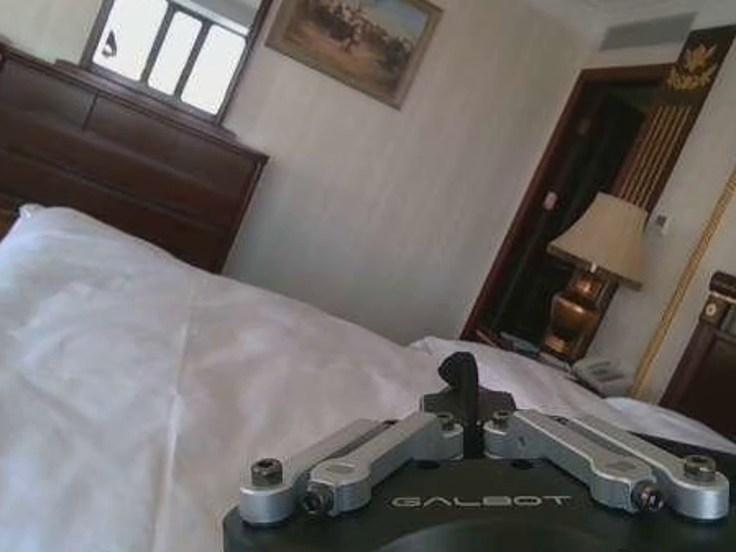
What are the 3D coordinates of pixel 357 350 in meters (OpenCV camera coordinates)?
(-0.021, 0.169, 1.486)

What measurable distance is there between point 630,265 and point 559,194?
1.352m

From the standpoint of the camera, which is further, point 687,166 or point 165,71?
point 165,71

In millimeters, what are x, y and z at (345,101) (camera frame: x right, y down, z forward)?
(-116, -961, 3551)

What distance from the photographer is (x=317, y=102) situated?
11.552 feet

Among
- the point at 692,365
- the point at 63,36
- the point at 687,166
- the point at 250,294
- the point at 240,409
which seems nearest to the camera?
the point at 240,409

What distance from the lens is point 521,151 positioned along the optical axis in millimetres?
3879

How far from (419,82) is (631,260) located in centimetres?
167.6

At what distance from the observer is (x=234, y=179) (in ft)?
10.001

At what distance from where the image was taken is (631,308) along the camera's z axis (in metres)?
2.734

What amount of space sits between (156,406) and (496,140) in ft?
10.877

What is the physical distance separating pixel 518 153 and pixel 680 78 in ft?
3.739

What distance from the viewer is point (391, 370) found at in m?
1.436

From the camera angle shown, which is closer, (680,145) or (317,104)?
(680,145)

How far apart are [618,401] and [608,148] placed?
2.214 meters

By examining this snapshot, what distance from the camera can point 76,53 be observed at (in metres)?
3.186

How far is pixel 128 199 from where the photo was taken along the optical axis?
9.698ft

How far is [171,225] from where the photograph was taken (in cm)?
302.6

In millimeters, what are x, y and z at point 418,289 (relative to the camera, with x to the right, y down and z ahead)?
(311, 84, 3933)

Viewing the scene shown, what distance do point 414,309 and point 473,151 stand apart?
101.8 cm

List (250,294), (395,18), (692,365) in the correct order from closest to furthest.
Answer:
(250,294) → (692,365) → (395,18)

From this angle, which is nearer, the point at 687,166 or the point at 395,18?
the point at 687,166

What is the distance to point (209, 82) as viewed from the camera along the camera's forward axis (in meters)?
3.336
